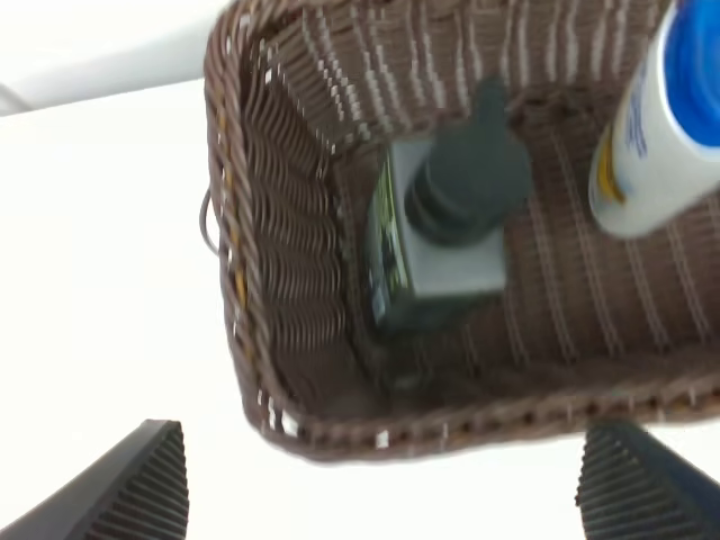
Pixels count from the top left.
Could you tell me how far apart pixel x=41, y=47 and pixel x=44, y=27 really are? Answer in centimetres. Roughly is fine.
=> Approx. 2 centimeters
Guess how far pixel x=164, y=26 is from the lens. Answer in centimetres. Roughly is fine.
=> Approx. 36 centimeters
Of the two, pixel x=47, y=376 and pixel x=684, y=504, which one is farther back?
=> Pixel x=47, y=376
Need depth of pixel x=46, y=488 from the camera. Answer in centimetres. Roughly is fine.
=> Approx. 33 centimeters
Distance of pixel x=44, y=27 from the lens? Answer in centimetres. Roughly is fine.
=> Approx. 35 centimeters
